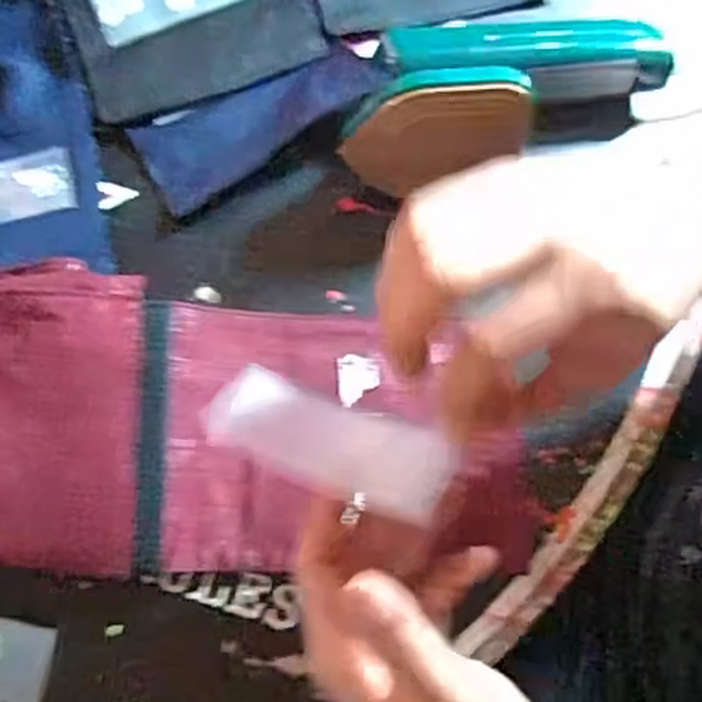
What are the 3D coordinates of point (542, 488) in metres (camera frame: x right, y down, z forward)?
(0.099, 0.073, 0.445)

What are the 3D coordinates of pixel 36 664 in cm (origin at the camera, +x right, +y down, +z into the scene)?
(-16.0, 15.8, 40.7)

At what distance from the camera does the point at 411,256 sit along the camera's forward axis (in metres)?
0.277

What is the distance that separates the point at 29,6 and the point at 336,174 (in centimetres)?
20.9

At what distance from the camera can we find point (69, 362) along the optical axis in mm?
418

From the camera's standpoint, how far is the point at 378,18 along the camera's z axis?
0.516m

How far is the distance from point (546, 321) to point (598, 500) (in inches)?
8.08

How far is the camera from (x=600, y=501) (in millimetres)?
446

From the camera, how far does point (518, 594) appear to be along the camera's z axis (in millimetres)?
432

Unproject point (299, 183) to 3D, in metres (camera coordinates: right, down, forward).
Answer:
(-0.031, -0.095, 0.476)

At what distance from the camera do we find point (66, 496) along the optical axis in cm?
40.6

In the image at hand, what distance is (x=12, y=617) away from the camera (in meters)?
0.413

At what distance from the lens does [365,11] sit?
517 millimetres

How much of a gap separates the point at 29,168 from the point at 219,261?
0.414ft

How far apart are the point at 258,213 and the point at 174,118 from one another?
79 millimetres

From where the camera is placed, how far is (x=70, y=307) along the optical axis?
16.56 inches

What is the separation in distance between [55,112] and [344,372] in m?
0.231

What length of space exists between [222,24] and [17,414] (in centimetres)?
26.6
